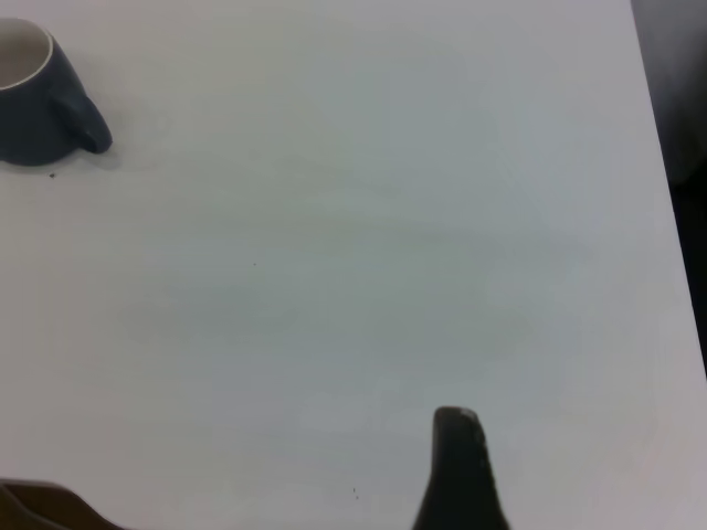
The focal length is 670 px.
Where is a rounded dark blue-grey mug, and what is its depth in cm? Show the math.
Location: (33, 105)
Edge pixels: (56, 40), (56, 160)
Size in the image = 160 - 40 = 120 px
True size ~ 9.5 cm
Depth = focal length * true size / size in the image = 670 * 9.5 / 120 = 53.0 cm
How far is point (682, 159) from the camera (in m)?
1.04
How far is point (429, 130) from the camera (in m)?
0.58
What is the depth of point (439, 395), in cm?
47.5
